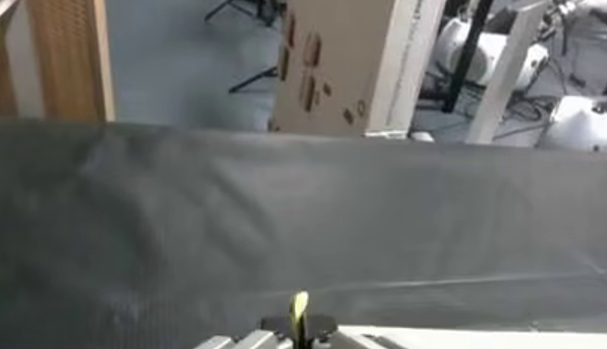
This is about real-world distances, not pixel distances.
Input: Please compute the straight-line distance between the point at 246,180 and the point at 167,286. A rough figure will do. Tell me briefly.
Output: Approximately 10 centimetres.
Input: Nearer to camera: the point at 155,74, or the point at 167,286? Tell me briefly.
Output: That's the point at 167,286.
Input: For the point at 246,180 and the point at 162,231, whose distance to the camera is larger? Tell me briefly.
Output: The point at 246,180 lies farther out.
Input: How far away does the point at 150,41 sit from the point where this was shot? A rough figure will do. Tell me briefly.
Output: I'd say 267 centimetres.
